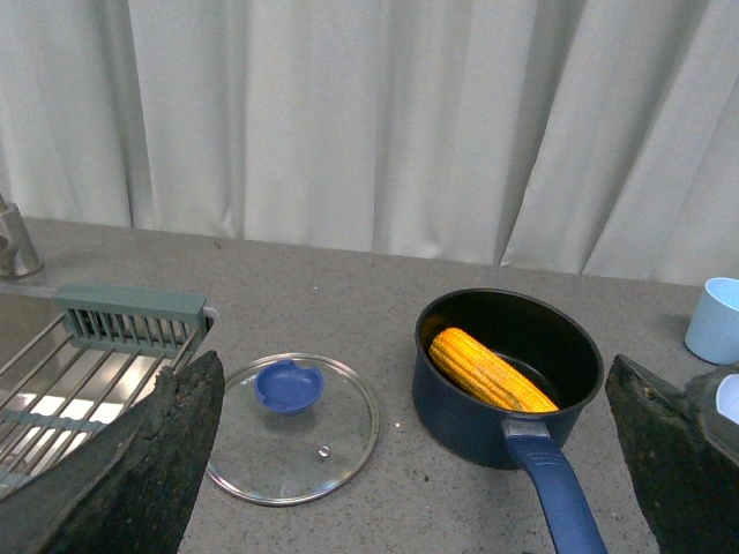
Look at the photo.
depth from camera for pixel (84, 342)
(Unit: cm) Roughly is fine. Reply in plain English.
The range from the camera to pixel (84, 342) is 62 centimetres.
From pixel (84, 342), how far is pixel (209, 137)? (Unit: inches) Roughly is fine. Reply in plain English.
The straight-line distance between pixel (84, 342) and pixel (209, 137) is 13 inches.
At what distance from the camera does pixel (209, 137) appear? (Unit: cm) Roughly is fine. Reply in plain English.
Pixel (209, 137) sits 65 centimetres from the camera.
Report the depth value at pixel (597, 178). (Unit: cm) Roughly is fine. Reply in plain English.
Along the camera's viewing axis, pixel (597, 178) is 63 centimetres out.
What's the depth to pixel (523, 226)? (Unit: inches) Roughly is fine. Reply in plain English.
Pixel (523, 226) sits 26 inches from the camera.
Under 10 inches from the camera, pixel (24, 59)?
no
